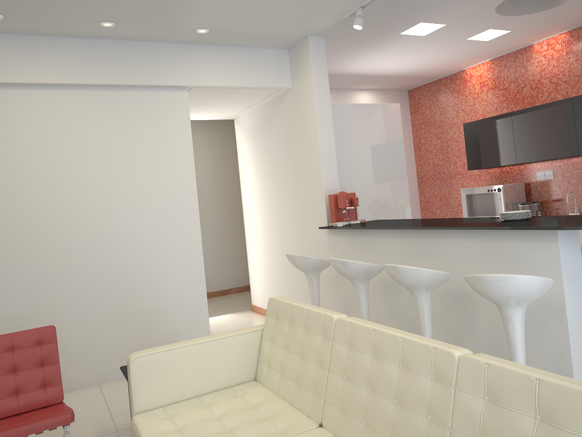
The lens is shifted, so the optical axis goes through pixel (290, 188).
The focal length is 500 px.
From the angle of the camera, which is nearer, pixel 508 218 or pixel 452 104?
pixel 508 218

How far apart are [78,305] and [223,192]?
448cm

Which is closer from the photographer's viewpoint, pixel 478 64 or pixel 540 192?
pixel 540 192

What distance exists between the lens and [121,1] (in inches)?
157

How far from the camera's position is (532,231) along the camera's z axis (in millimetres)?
3018

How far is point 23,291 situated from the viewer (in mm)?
4379

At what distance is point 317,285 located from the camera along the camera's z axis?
4.75 metres

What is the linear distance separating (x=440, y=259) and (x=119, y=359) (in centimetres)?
307

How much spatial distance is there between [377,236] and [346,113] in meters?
1.71

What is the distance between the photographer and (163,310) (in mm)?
4903

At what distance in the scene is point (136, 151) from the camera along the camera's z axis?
4.89m

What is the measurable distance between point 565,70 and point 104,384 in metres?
6.09

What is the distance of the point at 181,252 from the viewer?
5020 mm

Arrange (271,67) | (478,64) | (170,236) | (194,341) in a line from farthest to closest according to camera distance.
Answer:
(478,64), (271,67), (170,236), (194,341)

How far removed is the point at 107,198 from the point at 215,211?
13.4 feet

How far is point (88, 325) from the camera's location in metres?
4.59

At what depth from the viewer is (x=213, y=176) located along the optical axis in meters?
8.82

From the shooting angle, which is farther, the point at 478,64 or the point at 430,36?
the point at 478,64

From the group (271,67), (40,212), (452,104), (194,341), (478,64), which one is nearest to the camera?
(194,341)

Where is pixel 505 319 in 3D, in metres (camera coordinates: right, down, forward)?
(1.17, 0.71, 2.75)

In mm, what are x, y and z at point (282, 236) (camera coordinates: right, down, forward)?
(-100, 586, 6119)

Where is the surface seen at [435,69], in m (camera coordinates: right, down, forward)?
(2.08, -1.72, 7.25)

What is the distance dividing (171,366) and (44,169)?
258 centimetres
